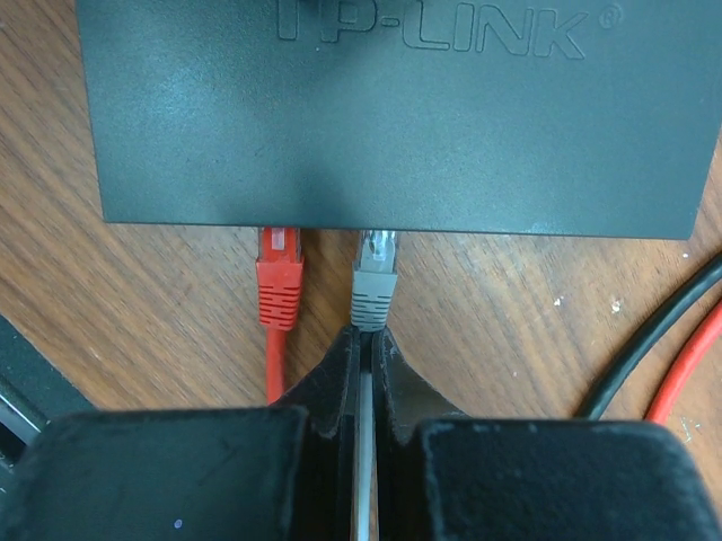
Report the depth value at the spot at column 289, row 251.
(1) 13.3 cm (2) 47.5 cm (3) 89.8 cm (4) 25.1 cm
(1)
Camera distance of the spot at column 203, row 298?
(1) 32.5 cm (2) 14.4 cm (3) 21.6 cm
(2)
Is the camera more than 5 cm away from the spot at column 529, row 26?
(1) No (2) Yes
(2)
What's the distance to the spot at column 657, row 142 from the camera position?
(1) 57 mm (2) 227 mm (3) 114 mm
(3)
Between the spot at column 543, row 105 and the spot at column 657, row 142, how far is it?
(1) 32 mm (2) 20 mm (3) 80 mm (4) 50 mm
(1)
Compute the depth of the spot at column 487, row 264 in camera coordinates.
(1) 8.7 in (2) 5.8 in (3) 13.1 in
(2)
